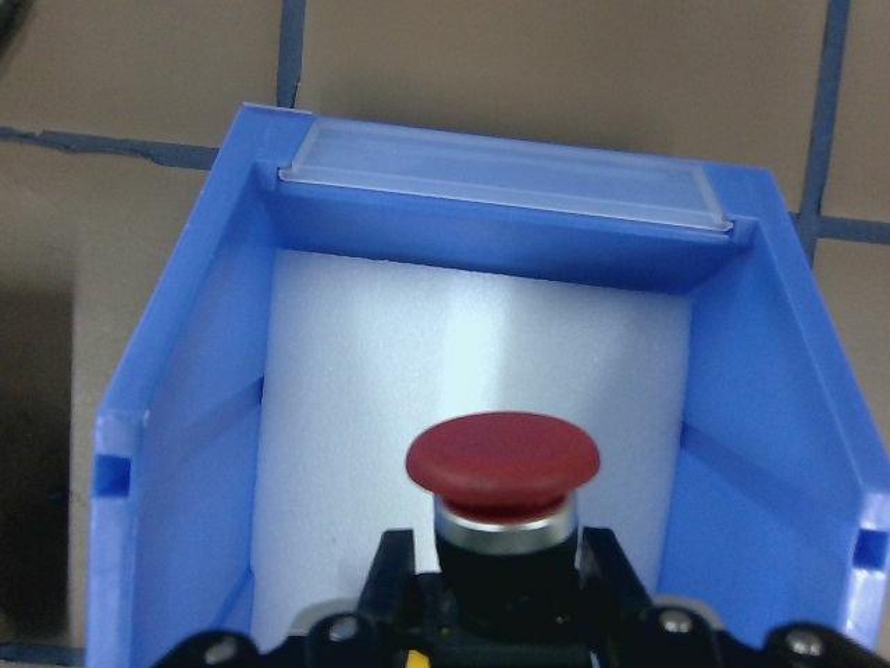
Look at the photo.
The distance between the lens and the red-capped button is 6 inches.
